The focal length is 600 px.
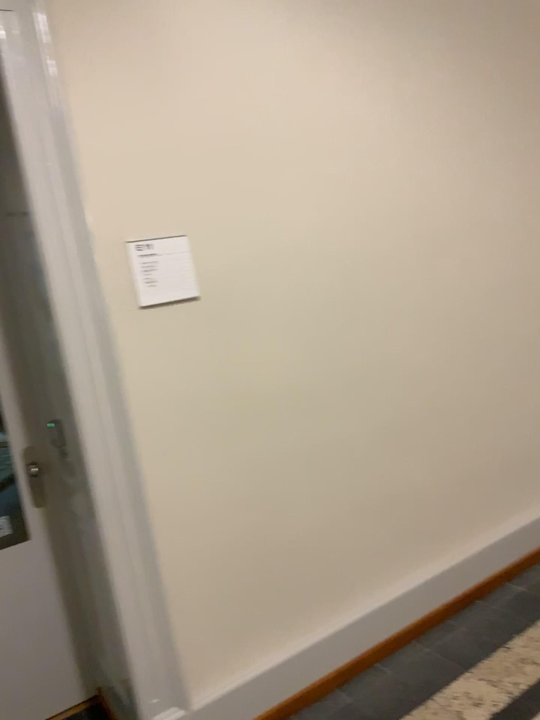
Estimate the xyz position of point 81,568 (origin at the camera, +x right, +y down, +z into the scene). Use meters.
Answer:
(-0.75, 0.87, 2.40)

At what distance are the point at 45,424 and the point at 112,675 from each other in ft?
3.38

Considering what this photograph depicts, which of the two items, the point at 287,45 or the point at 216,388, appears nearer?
the point at 216,388

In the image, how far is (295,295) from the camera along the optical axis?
2.22 meters

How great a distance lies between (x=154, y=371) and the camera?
6.35 feet

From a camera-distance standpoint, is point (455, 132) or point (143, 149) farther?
point (455, 132)

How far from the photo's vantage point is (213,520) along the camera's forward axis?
6.67 feet

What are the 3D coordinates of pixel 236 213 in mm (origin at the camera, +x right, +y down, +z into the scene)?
(-114, -485, 2094)

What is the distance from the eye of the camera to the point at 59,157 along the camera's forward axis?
176 cm

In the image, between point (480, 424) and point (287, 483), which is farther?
point (480, 424)

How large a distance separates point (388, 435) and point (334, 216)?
91 centimetres

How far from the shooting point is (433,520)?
2.57m

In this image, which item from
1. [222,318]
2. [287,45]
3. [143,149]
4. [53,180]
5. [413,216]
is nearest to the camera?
[53,180]

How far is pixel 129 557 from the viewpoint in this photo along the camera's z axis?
6.19ft

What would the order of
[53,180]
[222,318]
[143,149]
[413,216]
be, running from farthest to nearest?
1. [413,216]
2. [222,318]
3. [143,149]
4. [53,180]

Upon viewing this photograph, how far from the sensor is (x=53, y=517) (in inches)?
94.6

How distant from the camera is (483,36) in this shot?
2.76 meters

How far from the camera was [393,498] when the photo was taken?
2449mm

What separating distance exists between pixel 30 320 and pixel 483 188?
6.75 feet

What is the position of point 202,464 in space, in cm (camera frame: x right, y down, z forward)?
(-22, 38, 201)

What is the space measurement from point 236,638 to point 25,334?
1369 millimetres

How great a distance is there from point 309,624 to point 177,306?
1.28 metres

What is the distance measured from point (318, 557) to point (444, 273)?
1313mm
